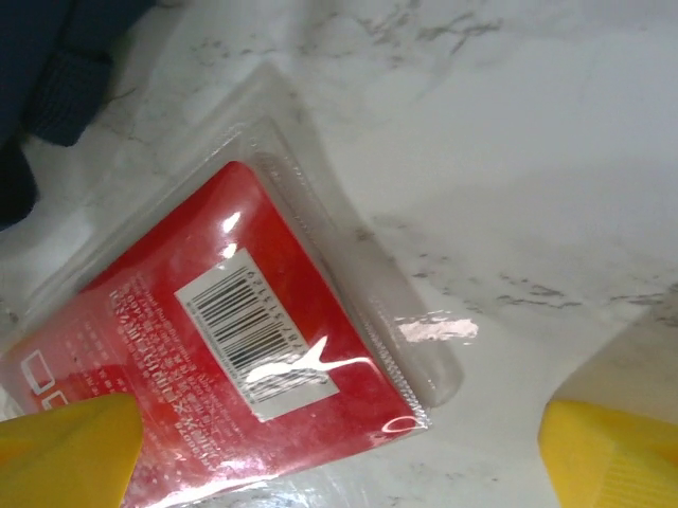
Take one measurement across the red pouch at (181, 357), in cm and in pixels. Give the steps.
Actual span ≈ 7.7 cm
Opposite edges: (116, 261), (264, 478)
Apparent span = √((264 − 116)² + (478 − 261)²) = 263 px
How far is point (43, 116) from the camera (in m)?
0.096
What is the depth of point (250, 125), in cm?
9.4
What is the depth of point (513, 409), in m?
0.095
